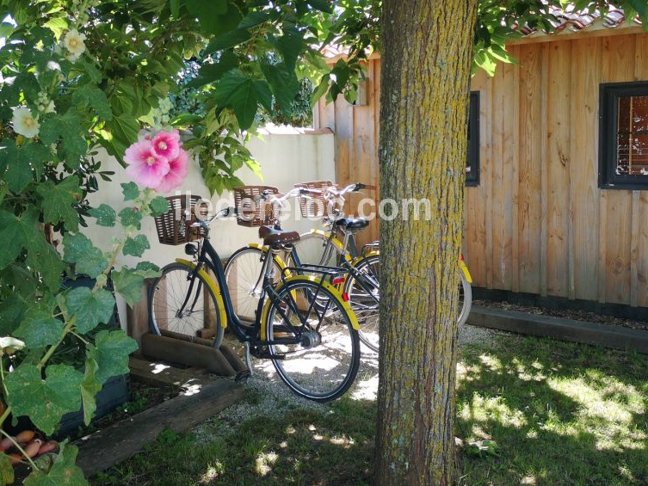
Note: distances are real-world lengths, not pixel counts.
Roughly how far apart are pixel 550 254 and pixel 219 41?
209 inches

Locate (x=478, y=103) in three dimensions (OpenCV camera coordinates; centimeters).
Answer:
(161, -145, 665)

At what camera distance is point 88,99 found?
4.99ft

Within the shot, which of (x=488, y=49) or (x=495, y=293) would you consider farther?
(x=495, y=293)

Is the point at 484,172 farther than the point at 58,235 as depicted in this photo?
Yes

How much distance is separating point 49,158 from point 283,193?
16.8ft

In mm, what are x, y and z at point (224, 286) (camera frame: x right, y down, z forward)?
(-751, 320, 4822)

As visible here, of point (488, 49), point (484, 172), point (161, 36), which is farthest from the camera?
point (484, 172)

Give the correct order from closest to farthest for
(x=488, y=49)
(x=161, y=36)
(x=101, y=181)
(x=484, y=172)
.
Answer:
(x=161, y=36) < (x=488, y=49) < (x=101, y=181) < (x=484, y=172)

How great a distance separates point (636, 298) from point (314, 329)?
315 centimetres

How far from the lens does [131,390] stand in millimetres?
4240

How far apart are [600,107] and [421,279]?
4.06 metres

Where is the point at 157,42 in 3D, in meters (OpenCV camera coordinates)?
(-0.72, -0.86, 2.70)

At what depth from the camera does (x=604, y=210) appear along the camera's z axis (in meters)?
5.98

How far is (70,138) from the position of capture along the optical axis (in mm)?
1511

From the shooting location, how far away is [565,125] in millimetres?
6107

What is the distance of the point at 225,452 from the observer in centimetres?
353

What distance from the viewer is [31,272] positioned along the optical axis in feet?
5.83

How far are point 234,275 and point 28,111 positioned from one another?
13.8ft

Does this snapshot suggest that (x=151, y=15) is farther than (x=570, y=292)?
No

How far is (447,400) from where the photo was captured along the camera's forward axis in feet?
9.43

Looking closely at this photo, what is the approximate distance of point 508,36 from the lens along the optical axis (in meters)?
3.69

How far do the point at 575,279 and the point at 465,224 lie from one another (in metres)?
1.25
